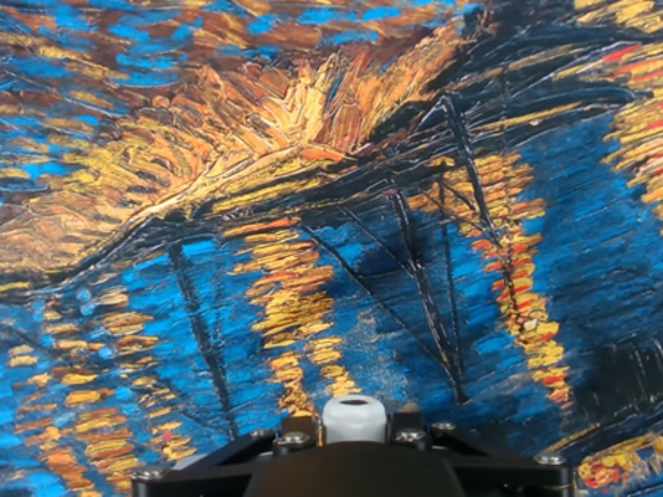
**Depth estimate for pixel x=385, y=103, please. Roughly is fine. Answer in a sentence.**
Looking through the camera, pixel x=385, y=103 is about 0.47 m away.

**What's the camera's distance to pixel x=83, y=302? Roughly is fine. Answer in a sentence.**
The depth of pixel x=83, y=302 is 0.50 m.

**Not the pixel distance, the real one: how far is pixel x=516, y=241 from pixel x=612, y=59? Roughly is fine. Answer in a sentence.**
The 3D distance between pixel x=516, y=241 and pixel x=612, y=59 comes to 0.15 m.

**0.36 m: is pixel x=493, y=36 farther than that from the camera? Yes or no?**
Yes

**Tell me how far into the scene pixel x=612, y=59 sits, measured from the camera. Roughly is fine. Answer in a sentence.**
Pixel x=612, y=59 sits 0.47 m from the camera.

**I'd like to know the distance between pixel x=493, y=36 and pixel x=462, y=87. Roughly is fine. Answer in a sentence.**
From pixel x=493, y=36 to pixel x=462, y=87 it is 0.04 m.

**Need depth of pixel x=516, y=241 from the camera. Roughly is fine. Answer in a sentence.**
In camera coordinates, pixel x=516, y=241 has a depth of 0.48 m.

